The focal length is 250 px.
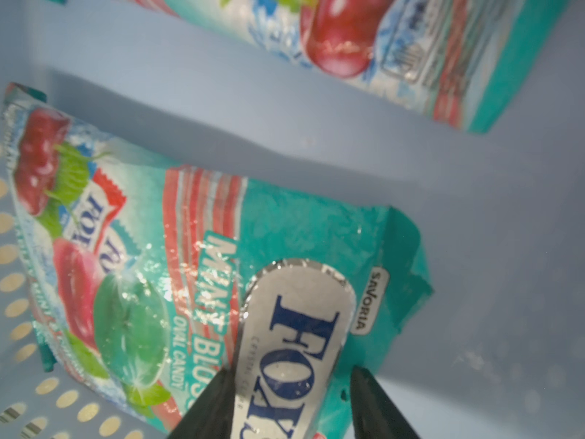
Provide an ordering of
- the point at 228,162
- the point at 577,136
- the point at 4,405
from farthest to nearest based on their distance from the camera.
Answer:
the point at 4,405 → the point at 228,162 → the point at 577,136

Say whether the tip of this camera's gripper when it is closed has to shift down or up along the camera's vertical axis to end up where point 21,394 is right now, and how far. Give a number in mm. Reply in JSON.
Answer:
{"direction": "down", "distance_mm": 28}

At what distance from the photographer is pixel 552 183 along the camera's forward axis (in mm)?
63

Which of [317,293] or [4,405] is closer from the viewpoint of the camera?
[317,293]

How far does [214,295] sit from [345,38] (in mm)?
72

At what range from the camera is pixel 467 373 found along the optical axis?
8.3cm

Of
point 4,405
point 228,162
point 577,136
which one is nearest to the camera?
point 577,136

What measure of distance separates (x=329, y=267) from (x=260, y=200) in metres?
0.026

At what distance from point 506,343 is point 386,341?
3.6cm

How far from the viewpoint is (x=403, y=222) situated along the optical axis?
0.077m

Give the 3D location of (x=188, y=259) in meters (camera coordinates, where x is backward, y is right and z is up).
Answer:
(-0.074, -0.031, -0.012)

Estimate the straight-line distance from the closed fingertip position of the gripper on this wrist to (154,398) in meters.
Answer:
0.057

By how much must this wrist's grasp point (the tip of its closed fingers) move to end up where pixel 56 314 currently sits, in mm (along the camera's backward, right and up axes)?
(-6, -97, 20)

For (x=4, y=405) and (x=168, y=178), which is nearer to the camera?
(x=168, y=178)

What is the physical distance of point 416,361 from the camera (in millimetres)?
88

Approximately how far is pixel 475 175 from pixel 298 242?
0.052 metres

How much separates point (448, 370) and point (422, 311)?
2.4 centimetres

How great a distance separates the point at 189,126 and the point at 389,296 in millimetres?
89

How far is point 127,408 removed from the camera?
10.5 centimetres

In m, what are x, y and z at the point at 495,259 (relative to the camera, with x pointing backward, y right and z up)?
(-0.072, 0.060, -0.011)

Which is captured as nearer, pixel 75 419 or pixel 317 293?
pixel 317 293

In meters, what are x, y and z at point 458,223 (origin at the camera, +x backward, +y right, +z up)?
(-0.072, 0.049, -0.001)

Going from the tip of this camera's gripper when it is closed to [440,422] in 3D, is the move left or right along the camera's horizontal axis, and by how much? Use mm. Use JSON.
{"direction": "right", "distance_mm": 57}

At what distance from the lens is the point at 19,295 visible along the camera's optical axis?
0.118m

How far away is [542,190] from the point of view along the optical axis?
6.4cm

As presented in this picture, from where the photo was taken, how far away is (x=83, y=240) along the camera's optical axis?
0.269ft

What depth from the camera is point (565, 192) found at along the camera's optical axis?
0.063 m
